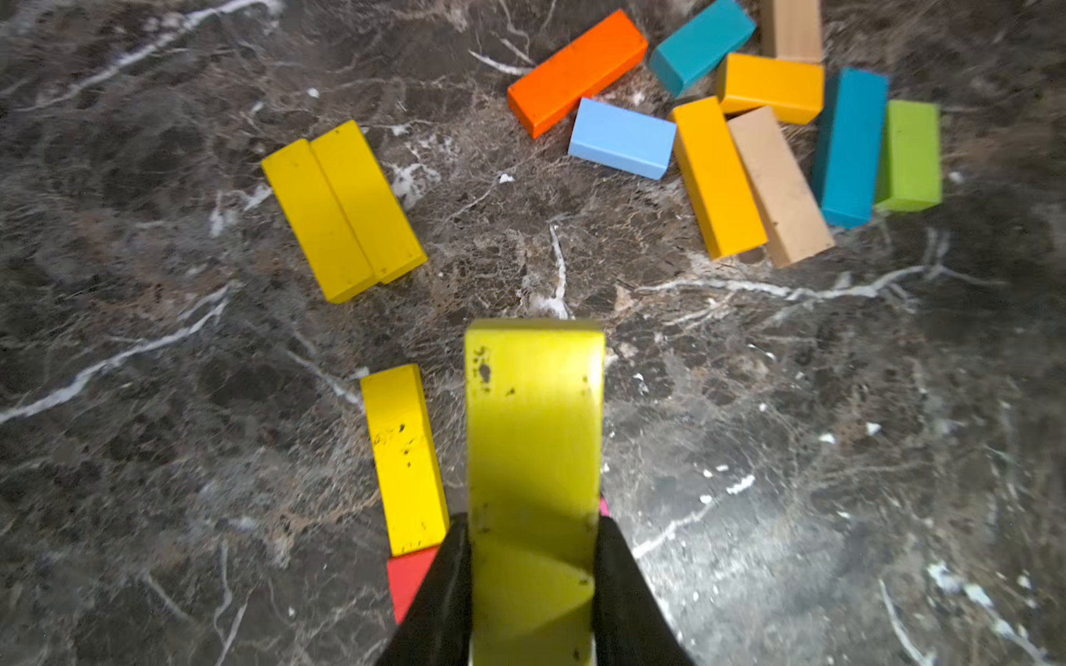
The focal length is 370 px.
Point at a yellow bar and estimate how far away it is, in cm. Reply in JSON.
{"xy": [375, 216], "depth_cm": 21.7}
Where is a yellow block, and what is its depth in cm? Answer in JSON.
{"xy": [534, 364], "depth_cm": 7.5}
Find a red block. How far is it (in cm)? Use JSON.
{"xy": [408, 567], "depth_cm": 19.4}
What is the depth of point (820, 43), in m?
0.235
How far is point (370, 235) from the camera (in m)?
0.216
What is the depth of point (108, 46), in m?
0.243
